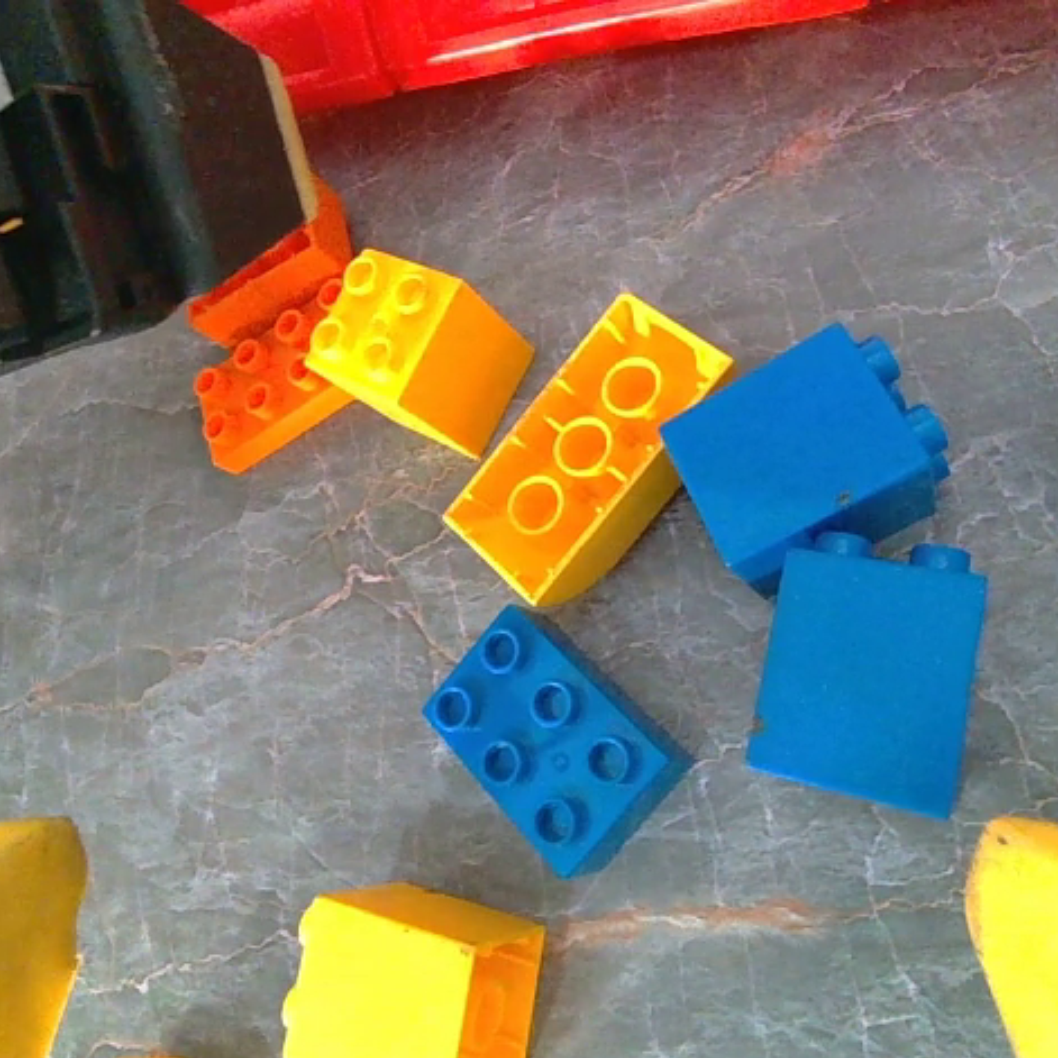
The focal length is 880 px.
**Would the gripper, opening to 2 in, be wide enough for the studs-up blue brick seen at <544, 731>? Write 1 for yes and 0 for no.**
1

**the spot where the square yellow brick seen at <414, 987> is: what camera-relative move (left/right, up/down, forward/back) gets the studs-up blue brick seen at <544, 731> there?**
Left: 1.0 in / down: 1.8 in / back: 0.6 in

